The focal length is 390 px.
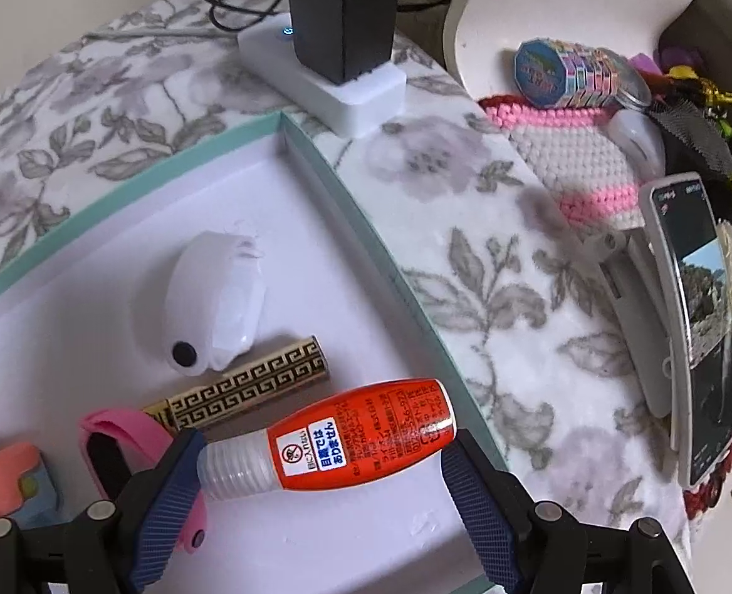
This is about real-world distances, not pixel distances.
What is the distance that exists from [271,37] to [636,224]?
0.278m

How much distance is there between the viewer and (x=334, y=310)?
172mm

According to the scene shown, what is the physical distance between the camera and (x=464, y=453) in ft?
0.319

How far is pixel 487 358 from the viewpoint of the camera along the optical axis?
6.75 inches

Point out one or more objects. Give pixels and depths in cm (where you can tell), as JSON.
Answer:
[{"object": "white power strip", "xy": [333, 89], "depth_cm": 18.8}, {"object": "black charger", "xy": [345, 14], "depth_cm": 14.1}, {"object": "pink-and-white knitted mat", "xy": [577, 164], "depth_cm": 23.7}, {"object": "orange glue bottle", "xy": [364, 434], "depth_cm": 10.1}, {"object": "propped phone", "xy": [696, 321]}]

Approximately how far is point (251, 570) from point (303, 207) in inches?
6.87

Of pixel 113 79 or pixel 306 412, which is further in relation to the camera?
pixel 113 79

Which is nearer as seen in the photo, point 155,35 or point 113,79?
point 113,79

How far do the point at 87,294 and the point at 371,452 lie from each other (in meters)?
0.169

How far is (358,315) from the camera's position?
172 mm

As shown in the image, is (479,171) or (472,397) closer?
(472,397)

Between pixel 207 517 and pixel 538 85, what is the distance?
341 mm

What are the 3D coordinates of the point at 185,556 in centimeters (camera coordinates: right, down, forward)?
(-7.8, 11.5, 12.9)

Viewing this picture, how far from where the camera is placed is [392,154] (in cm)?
20.7

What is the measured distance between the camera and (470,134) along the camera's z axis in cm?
21.9

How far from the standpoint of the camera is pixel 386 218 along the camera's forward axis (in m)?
0.192

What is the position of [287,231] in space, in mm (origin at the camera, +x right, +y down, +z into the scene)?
(-38, -33, 184)

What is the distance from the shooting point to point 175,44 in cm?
24.2
